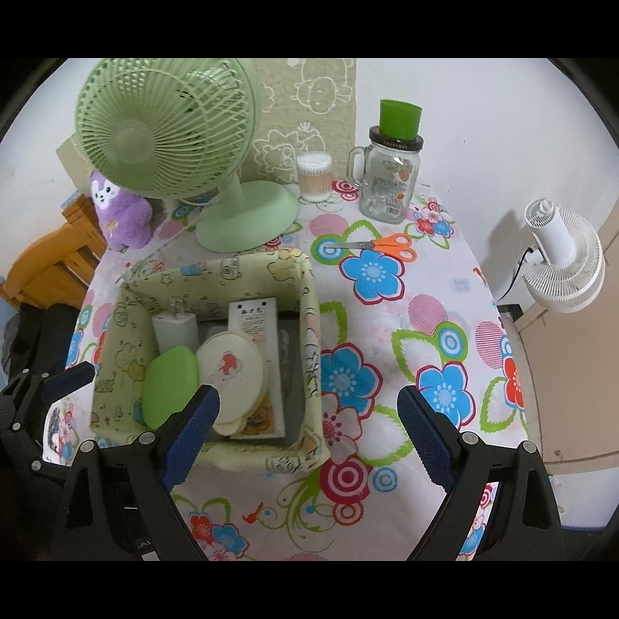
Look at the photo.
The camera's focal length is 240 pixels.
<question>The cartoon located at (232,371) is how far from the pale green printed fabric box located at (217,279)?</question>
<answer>82 mm</answer>
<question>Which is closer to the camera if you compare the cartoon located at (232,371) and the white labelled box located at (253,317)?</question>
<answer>the cartoon</answer>
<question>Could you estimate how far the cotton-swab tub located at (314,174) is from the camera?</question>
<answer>314 mm</answer>
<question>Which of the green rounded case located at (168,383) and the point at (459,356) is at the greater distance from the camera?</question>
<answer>the point at (459,356)</answer>
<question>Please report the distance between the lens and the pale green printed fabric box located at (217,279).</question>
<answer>195 mm</answer>
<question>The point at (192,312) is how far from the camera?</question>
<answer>230 mm</answer>
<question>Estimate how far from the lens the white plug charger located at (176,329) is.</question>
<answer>204 mm</answer>
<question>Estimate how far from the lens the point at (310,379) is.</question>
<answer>138 mm</answer>
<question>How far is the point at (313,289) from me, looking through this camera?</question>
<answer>169 mm</answer>
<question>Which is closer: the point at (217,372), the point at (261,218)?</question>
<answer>the point at (217,372)</answer>
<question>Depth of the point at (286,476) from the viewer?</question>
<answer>194 mm</answer>
